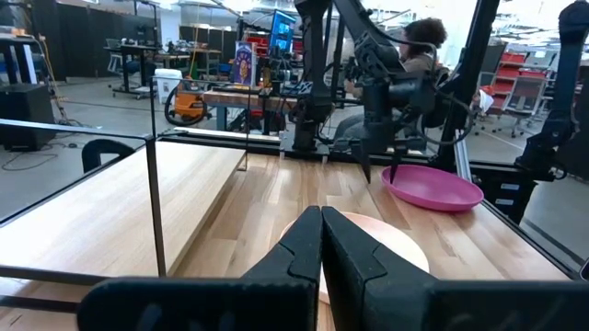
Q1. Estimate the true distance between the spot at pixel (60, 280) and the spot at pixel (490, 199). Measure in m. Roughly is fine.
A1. It's about 0.90 m.

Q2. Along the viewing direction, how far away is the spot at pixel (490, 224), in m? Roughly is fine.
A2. I'd say 0.52 m.

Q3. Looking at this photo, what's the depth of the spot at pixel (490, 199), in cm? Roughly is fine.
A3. Roughly 79 cm from the viewpoint.

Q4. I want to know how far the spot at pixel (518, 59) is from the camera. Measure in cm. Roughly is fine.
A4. That's 457 cm.

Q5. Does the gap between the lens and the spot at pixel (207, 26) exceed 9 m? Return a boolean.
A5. False

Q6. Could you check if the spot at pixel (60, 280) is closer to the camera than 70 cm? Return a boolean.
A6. True

